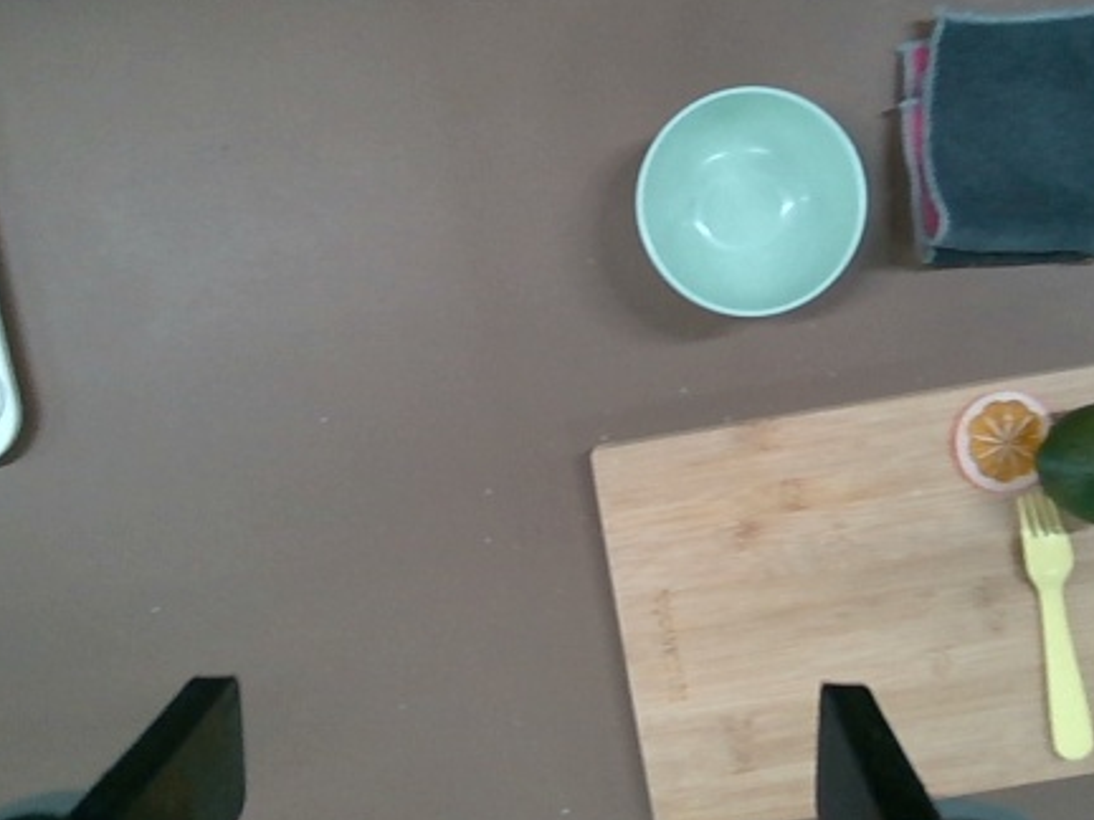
How wide do my fingers need to spread to hold the green bowl?
(A) 11.9cm
(B) 20.7cm
A
Tell me the distance between the camera and the orange slice.
(A) 118.3cm
(B) 55.1cm
B
distance camera the green bowl
(A) 55.3cm
(B) 29.2cm
A
